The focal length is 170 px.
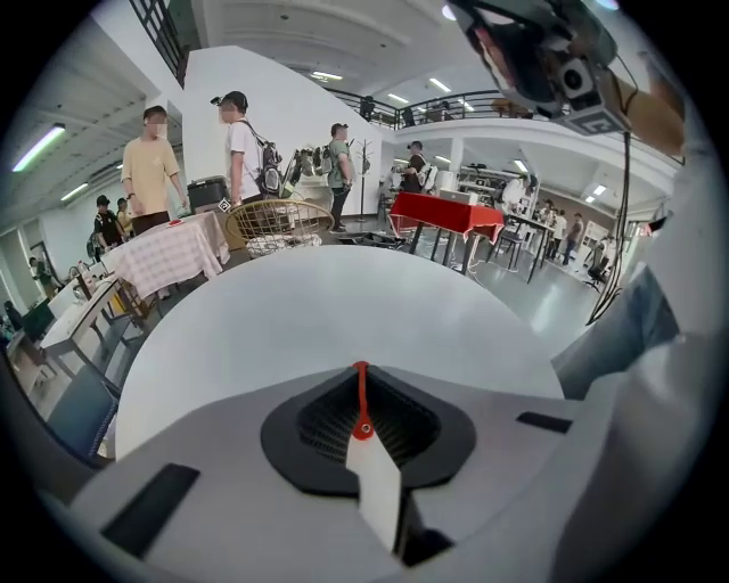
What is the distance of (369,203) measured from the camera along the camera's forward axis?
12.131ft

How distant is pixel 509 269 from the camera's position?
6.645 ft

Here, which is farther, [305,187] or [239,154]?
[305,187]

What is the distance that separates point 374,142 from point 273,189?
3.290m

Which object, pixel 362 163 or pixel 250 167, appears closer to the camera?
pixel 250 167

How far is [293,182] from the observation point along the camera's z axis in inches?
42.81

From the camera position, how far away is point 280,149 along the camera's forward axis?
2292mm

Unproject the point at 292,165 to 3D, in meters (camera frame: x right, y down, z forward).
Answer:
(-0.517, -0.894, 1.053)

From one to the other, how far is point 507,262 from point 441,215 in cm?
202.0

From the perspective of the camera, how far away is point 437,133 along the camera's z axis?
355.7 cm

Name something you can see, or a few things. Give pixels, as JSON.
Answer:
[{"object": "knife", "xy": [373, 484]}]

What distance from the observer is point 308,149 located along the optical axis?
2533 millimetres

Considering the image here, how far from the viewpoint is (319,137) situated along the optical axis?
2.516 metres

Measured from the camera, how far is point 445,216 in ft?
3.573

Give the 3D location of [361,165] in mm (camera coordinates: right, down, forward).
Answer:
(-27, -2549, 3152)

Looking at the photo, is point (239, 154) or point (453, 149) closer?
point (239, 154)

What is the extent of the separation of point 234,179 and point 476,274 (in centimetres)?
242.5

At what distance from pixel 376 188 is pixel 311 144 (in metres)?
1.685
